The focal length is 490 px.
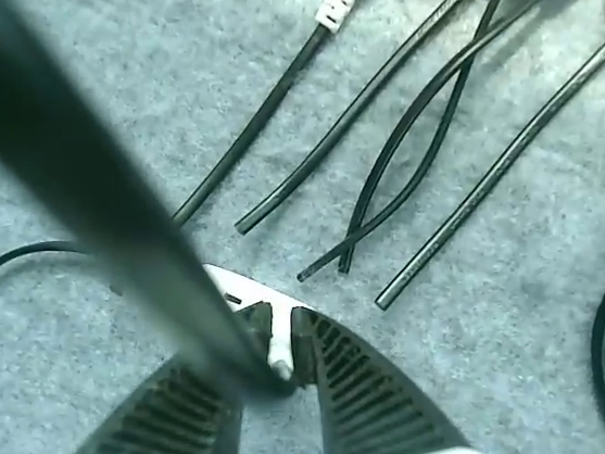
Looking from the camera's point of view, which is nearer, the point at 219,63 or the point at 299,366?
the point at 299,366

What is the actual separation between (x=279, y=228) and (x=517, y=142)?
9.3 cm

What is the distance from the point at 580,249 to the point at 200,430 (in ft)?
0.487

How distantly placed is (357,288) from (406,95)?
76mm

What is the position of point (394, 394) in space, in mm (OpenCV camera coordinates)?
(18, 32, 94)

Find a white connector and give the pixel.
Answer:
(280,351)

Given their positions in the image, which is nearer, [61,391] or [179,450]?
[179,450]

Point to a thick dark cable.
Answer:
(76,167)

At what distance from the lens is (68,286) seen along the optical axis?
0.672 ft

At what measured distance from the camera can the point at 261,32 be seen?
194 millimetres

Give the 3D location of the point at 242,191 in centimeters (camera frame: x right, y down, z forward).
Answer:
(-2.4, -1.4, 19.4)

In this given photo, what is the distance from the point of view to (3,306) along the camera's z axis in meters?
0.209

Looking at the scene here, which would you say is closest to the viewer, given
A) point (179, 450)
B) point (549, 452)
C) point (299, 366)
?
point (179, 450)

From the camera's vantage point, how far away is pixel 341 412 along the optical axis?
92 millimetres

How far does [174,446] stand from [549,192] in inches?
6.01

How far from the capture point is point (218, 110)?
196mm

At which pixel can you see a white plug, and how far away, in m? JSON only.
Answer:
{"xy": [338, 0], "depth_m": 0.183}

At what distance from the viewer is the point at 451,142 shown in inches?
7.15

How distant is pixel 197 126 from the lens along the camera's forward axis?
19.8 centimetres

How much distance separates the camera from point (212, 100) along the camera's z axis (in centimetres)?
19.7

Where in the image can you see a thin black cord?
(23, 253)
